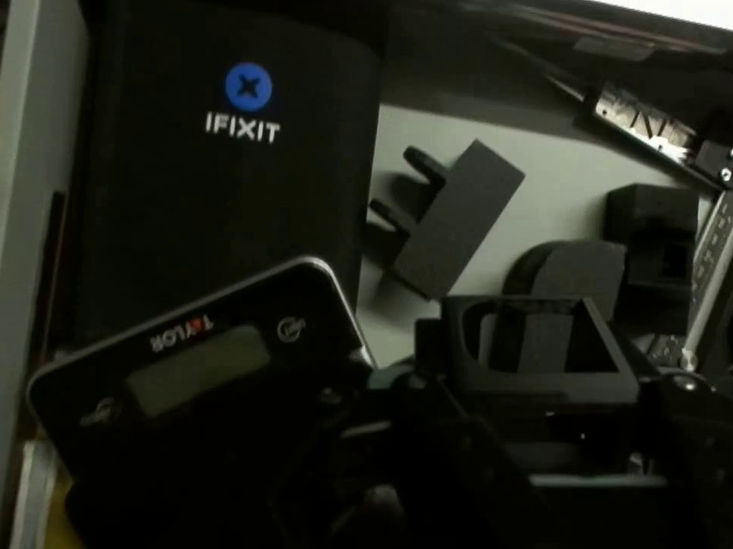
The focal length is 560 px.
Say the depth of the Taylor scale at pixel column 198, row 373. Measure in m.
0.272m

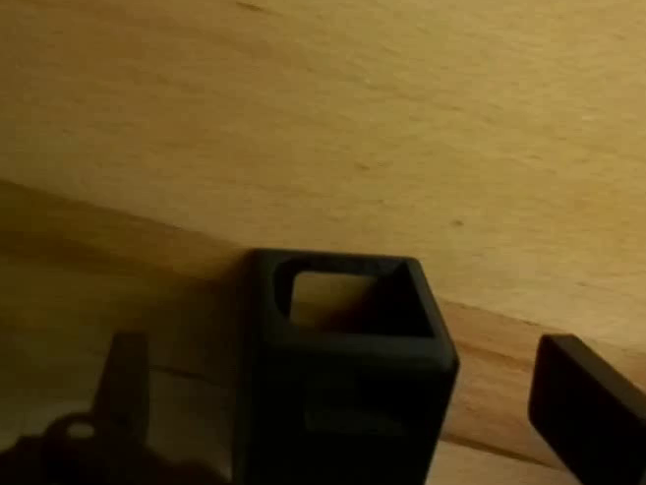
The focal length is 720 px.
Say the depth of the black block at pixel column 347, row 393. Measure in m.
0.171m

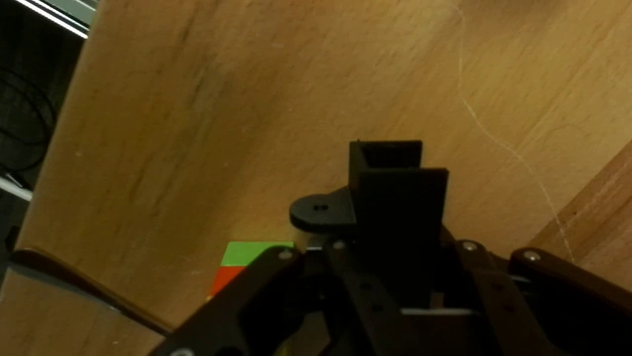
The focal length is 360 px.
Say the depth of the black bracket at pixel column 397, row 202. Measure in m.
0.121m

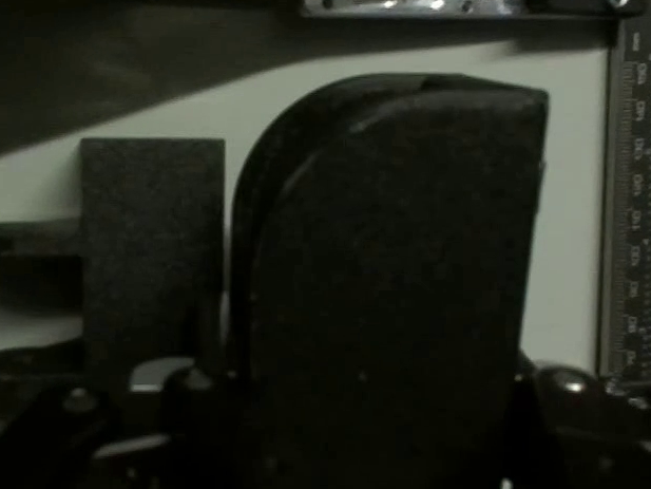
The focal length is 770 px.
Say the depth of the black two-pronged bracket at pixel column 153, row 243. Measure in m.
0.174m

